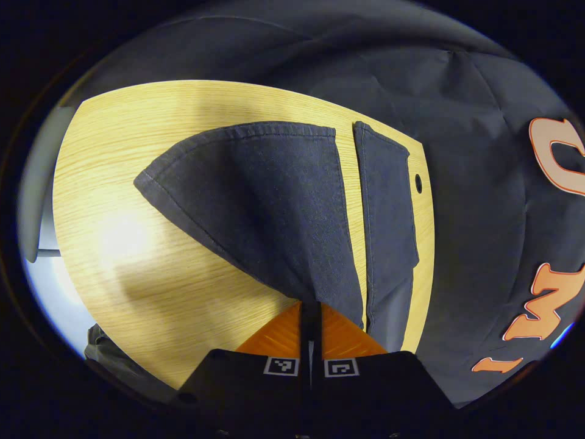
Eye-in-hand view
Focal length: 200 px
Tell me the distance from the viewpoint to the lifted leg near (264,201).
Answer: About 16.7cm from the camera.
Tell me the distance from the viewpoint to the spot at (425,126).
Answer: About 52.0cm from the camera.
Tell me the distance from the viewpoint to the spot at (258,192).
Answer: About 16.4cm from the camera.
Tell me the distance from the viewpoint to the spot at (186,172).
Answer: About 12.9cm from the camera.
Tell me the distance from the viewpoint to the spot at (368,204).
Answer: About 27.6cm from the camera.
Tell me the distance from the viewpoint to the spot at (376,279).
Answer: About 28.3cm from the camera.
